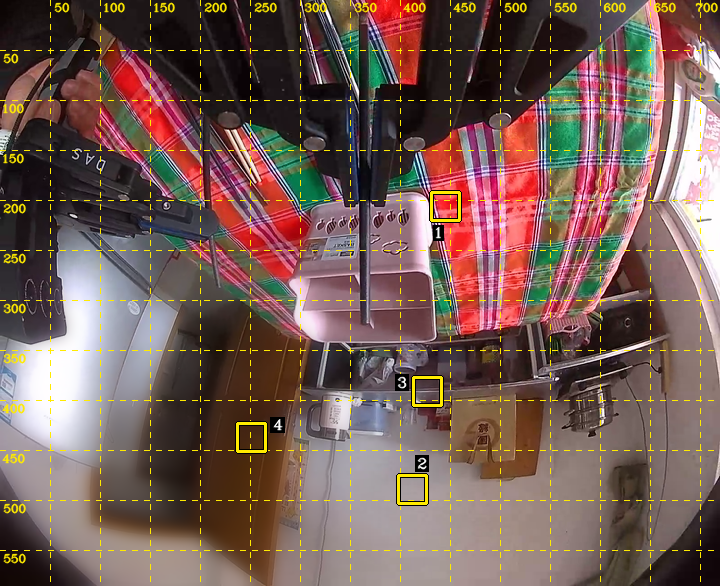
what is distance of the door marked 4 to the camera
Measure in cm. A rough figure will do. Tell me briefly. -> About 125 centimetres.
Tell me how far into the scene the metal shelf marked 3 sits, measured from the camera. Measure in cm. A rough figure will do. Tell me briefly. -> Depth: 106 centimetres.
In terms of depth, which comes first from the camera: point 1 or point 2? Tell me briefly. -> Point 1, it seems.
